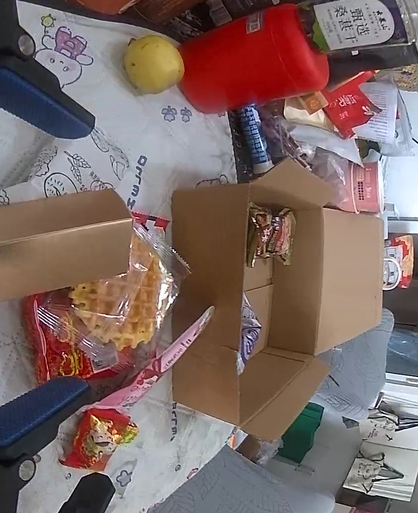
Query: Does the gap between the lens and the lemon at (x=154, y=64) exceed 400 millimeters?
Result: No.
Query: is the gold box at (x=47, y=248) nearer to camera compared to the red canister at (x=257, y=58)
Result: Yes.
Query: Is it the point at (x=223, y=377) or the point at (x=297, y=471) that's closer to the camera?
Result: The point at (x=223, y=377).
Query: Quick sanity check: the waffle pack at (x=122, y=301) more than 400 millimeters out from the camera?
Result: No.
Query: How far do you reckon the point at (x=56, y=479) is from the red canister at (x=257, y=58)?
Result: Around 430 millimeters.
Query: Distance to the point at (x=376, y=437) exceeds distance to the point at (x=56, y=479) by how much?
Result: Around 1513 millimeters.
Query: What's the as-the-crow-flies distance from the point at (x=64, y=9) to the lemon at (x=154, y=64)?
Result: Around 99 millimeters.
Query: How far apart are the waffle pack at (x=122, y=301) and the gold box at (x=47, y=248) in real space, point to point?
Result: Around 77 millimeters.
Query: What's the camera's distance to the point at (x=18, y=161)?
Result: Around 178 millimeters.
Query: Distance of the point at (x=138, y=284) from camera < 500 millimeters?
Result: Yes.
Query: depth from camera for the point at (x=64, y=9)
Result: Around 174 millimeters.
